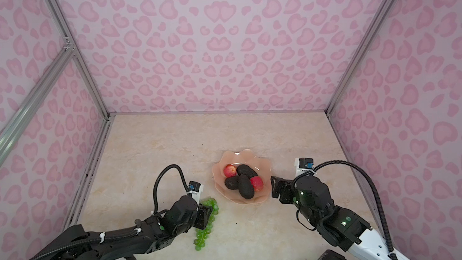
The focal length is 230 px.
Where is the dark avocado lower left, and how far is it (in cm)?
(245, 187), 87.8 cm
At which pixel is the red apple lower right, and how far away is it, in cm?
(258, 184), 90.0 cm
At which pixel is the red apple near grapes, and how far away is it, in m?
(229, 170), 0.946 m
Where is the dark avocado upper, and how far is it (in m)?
(231, 182), 0.916 m
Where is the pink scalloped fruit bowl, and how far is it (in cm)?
(263, 166), 100.6 cm
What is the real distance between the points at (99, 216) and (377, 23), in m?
1.282
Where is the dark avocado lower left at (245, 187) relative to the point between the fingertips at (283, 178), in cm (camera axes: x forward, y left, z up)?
9.4, 11.2, -5.1
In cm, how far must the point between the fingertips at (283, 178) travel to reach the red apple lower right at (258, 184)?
13.8
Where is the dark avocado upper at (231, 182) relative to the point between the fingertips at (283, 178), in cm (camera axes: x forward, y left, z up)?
13.2, 15.9, -4.3
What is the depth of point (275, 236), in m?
0.843
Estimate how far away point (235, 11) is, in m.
0.891
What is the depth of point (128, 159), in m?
1.052
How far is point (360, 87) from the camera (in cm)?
103.3
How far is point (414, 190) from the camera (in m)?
0.783
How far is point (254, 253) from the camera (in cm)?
80.6
